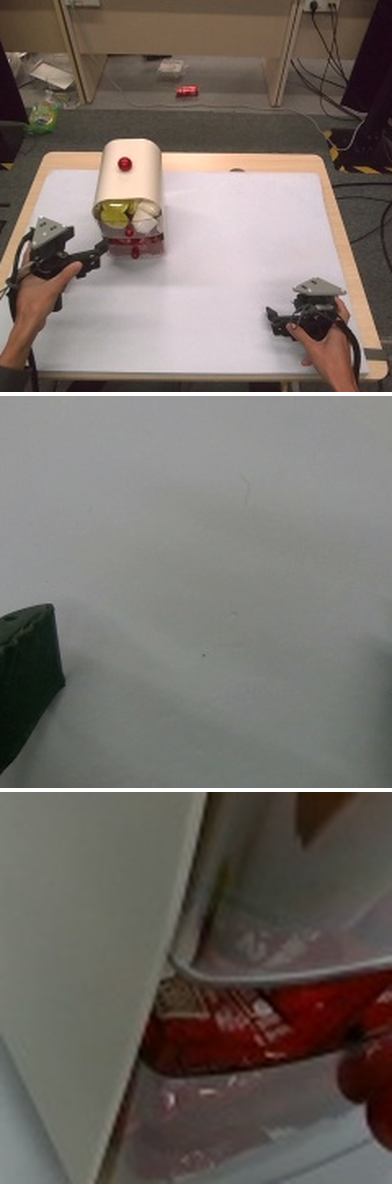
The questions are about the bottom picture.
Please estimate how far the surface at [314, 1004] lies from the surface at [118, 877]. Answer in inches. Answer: approx. 2.9 in
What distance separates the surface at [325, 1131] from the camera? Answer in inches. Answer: approx. 8.1 in
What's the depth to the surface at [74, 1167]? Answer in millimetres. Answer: approx. 184 mm
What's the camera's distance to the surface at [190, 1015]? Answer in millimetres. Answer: approx. 168 mm
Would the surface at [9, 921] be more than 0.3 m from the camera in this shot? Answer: no
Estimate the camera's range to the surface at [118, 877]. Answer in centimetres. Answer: approx. 12.4 cm
